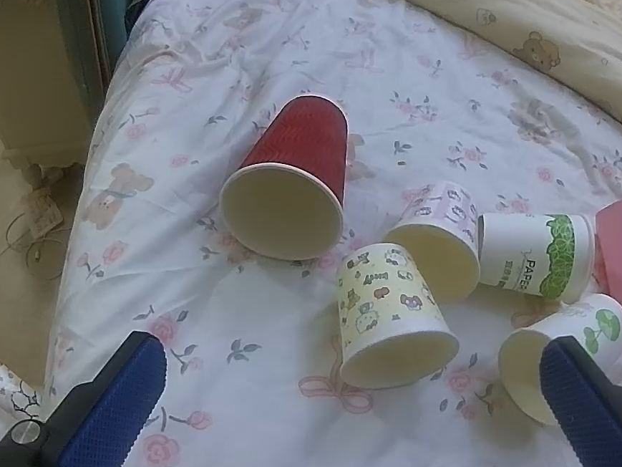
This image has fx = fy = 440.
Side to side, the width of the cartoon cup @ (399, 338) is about 6 centimetres.
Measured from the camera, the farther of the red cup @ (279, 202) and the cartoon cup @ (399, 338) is the red cup.
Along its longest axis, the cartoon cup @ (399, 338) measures 9 centimetres.
